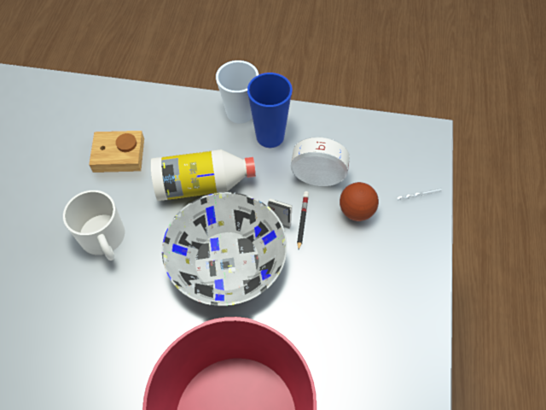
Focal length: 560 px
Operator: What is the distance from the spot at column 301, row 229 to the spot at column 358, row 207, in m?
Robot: 0.090
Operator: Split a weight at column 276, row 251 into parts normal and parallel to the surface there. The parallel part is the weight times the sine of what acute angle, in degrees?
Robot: 52
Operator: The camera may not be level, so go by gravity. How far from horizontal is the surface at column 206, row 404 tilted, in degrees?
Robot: 0
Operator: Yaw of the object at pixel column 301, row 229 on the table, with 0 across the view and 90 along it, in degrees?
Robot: 82
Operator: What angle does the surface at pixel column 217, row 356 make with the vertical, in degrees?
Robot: 14
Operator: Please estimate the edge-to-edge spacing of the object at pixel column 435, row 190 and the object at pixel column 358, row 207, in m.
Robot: 0.042
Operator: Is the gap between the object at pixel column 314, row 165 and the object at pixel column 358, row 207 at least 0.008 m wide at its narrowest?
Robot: yes
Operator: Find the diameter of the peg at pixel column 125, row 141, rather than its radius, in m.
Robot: 0.032
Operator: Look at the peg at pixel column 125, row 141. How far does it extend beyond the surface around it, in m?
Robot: 0.007
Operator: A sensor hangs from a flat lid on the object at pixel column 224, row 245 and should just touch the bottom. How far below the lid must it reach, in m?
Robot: 0.047
